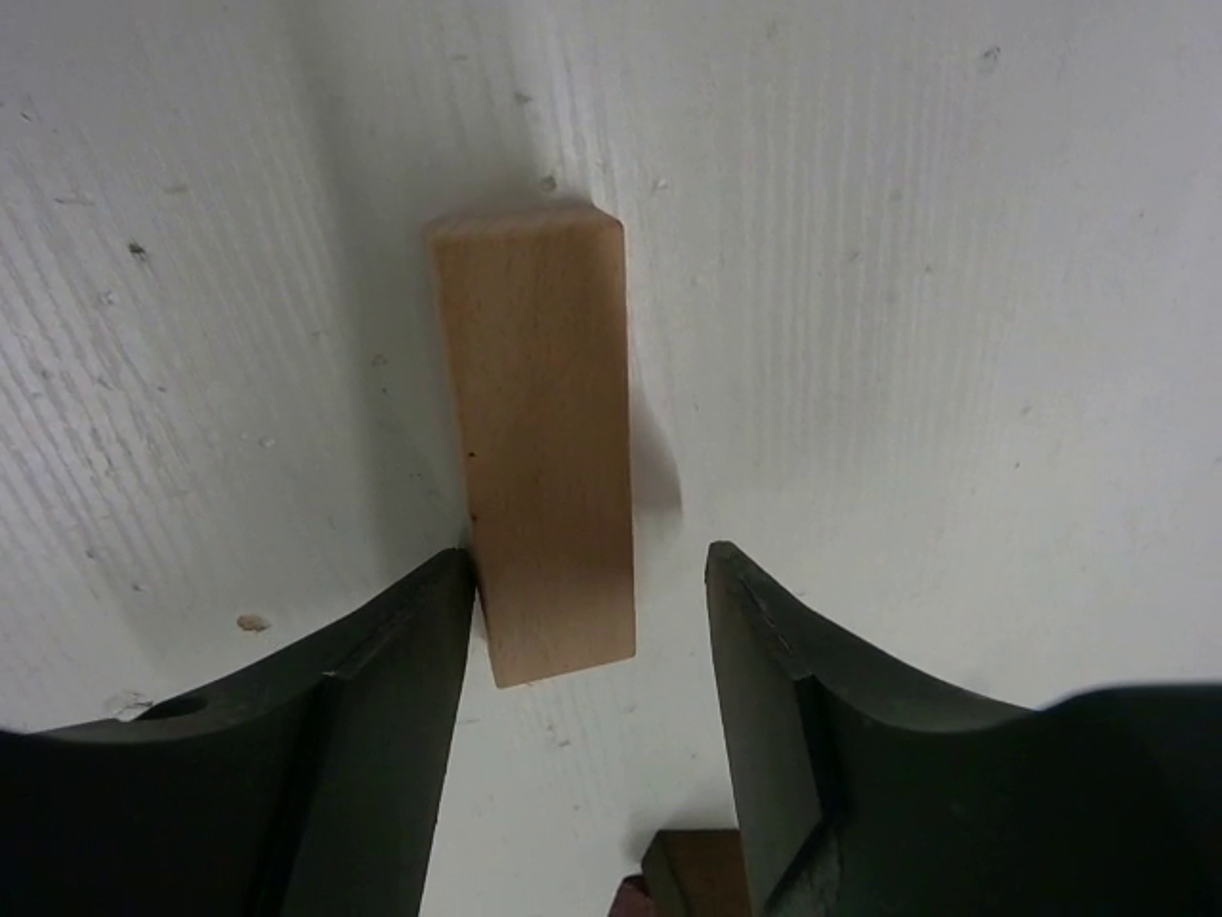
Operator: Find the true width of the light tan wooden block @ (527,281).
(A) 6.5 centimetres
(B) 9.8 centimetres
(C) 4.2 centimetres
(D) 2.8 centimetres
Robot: D
